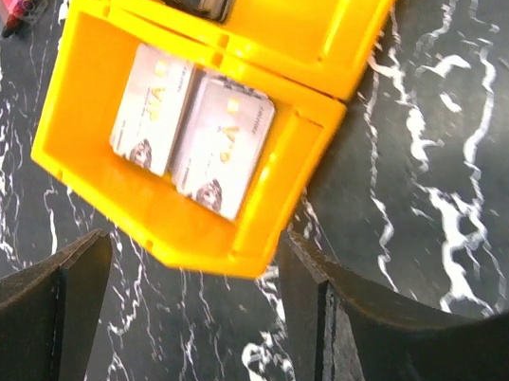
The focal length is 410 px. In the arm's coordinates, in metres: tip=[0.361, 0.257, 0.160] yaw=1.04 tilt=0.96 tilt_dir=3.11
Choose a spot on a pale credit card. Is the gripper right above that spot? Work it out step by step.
Pale credit card: pixel (225, 138)
Where the gripper would land: (322, 205)
Error right in the image ≈ -0.066 m
Error up in the image ≈ 0.045 m
Image right, in the arm's axes = (cos(yaw), sin(yaw)) = (cos(1.04), sin(1.04)) = (0.506, 0.862)
Image up, in the arm's axes = (-sin(yaw), cos(yaw)) = (-0.862, 0.506)
Move = error right × image right + error up × image up = -0.066 × (0.506, 0.862) + 0.045 × (-0.862, 0.506) = (-0.072, -0.034) m
Goal = tip + move = (0.361, 0.257) + (-0.072, -0.034) = (0.289, 0.223) m
Length of the move = √((-0.072)² + (-0.034)²) = 0.080 m
Lined up (within 0.02 m)? 0.080 ≥ 0.02, so no
